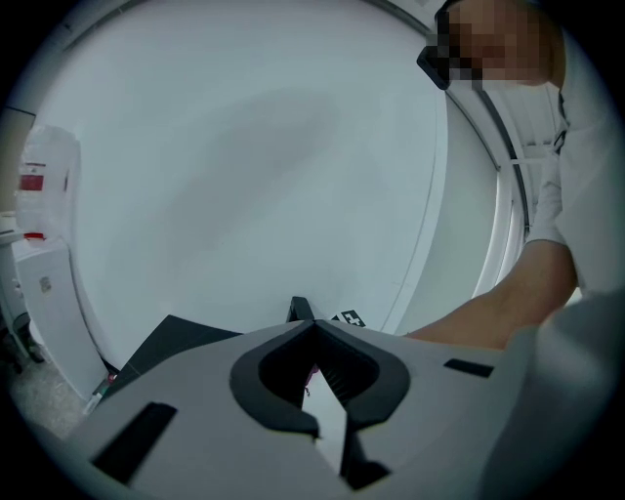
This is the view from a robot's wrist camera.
Input: does the spot at pixel 395,301 sit closer to the lens than the spot at pixel 209,173 does
1. Yes
2. No
Output: 2. No
Input: When you look at this picture and think about how far things are from the camera, which would you say is nearer, the spot at pixel 352,179 or the spot at pixel 371,292?
1. the spot at pixel 352,179
2. the spot at pixel 371,292
Output: 1. the spot at pixel 352,179
Input: Which of the spot at pixel 228,292 and the spot at pixel 342,286 is at the greater distance from the camera?
1. the spot at pixel 342,286
2. the spot at pixel 228,292
Output: 1. the spot at pixel 342,286
Input: I'd like the distance from the camera to the spot at pixel 399,269.
1. 0.272 meters
2. 0.943 meters
3. 1.755 meters
4. 0.507 meters
Output: 4. 0.507 meters
